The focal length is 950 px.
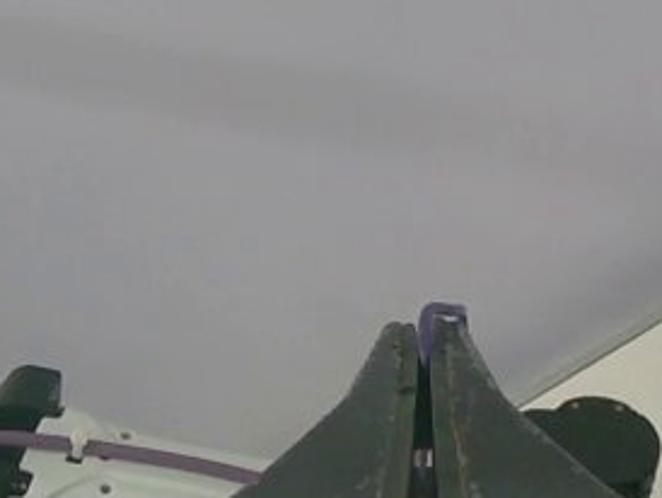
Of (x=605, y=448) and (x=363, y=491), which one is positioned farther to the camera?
(x=605, y=448)

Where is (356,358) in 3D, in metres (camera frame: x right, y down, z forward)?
(0.027, 0.109, 0.945)

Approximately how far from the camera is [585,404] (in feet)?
1.483

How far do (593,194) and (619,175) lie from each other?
3.3 cm

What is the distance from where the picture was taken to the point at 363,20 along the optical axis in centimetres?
79.8

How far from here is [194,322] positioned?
0.892m

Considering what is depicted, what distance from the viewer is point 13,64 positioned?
29.94 inches

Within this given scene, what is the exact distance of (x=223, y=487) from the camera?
1.567ft

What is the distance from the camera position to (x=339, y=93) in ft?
2.695

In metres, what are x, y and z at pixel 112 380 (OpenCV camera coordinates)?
(-0.199, 0.121, 0.900)

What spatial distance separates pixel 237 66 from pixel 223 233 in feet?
0.501

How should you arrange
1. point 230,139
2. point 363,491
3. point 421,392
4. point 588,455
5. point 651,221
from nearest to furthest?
point 363,491 → point 421,392 → point 588,455 → point 230,139 → point 651,221

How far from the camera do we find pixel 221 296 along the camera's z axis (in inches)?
34.83

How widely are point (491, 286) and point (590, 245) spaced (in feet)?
0.365

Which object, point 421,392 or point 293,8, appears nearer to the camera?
point 421,392

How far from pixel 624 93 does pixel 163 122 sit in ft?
1.401

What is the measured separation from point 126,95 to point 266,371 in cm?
30.1

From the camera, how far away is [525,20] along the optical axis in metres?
0.825

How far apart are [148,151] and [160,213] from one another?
0.192ft

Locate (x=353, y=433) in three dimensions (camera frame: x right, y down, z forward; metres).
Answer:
(0.003, 0.019, 0.098)

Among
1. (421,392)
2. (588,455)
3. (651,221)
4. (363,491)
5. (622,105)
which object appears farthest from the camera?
(651,221)

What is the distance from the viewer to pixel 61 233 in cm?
82.8

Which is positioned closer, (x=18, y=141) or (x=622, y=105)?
(x=18, y=141)
